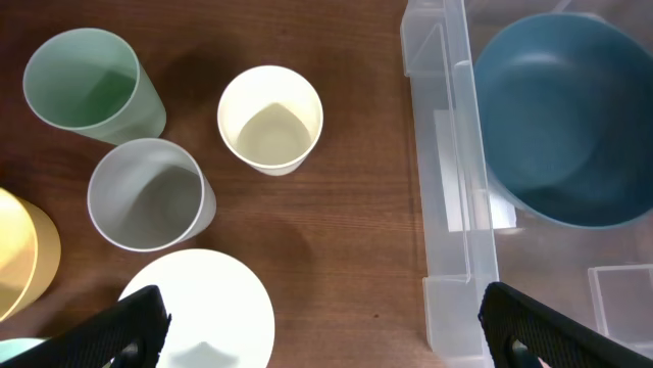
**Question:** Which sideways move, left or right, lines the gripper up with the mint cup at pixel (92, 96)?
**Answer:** left

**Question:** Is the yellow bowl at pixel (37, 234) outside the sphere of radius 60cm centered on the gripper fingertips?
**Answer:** no

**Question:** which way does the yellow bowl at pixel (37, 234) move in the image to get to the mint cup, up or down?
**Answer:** up

